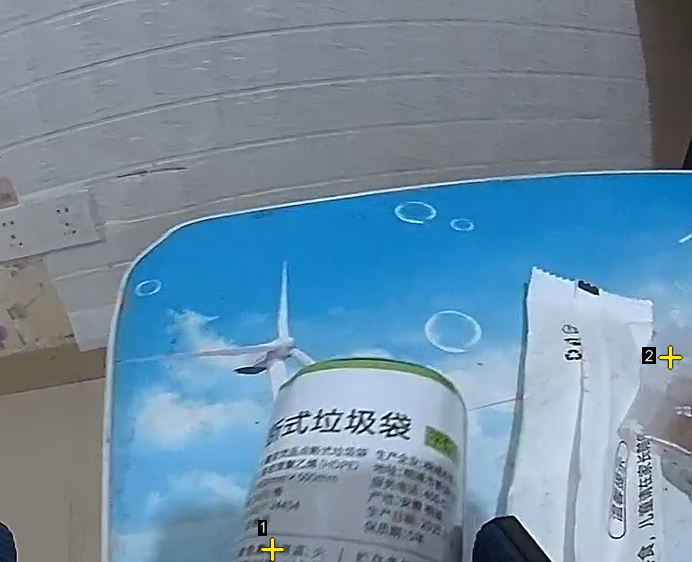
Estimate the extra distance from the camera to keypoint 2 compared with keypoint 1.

8.6 centimeters behind.

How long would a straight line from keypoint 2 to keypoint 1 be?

Around 15.8 centimeters, point to point.

